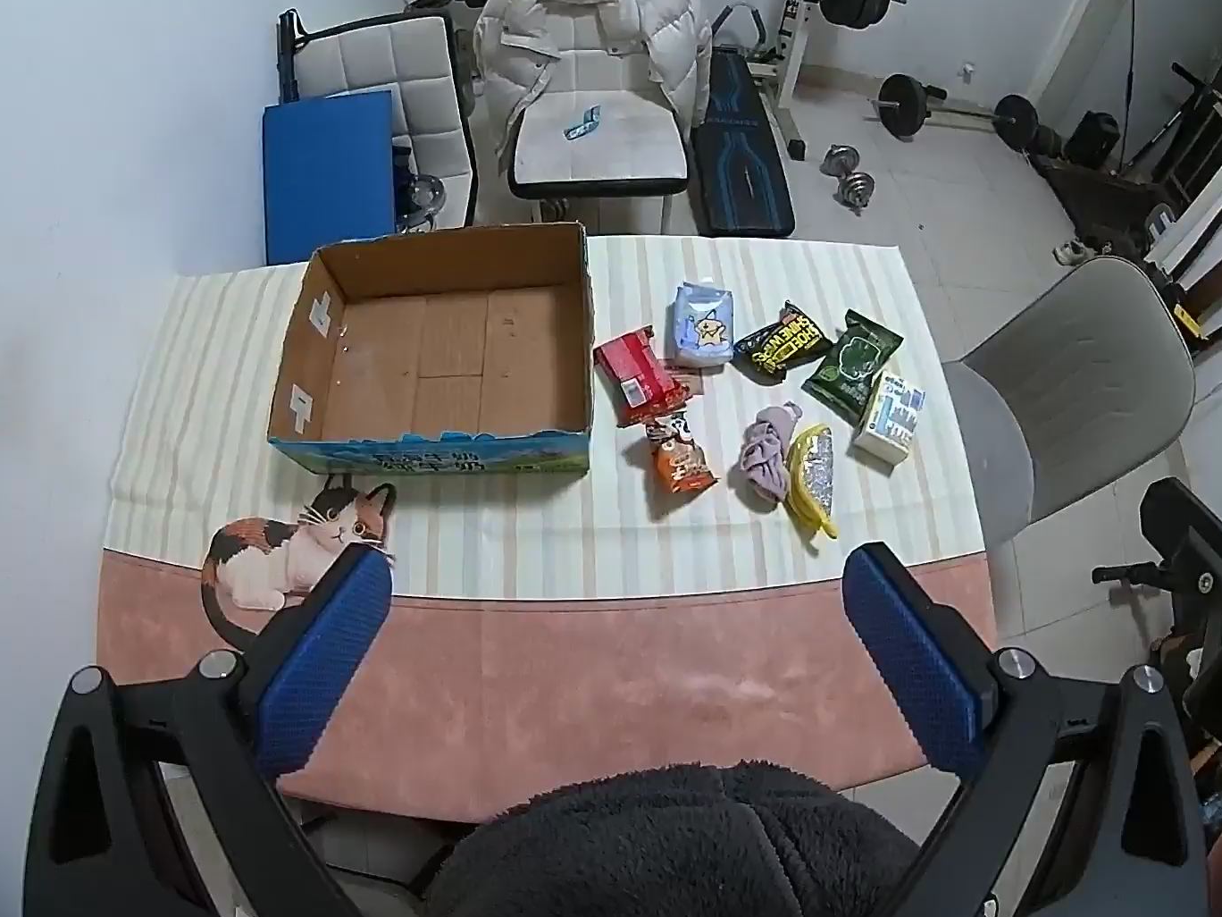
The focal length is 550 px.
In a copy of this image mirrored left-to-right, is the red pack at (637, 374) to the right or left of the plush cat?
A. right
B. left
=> B
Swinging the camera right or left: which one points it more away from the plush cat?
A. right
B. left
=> A
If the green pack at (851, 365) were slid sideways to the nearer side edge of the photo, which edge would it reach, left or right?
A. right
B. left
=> A
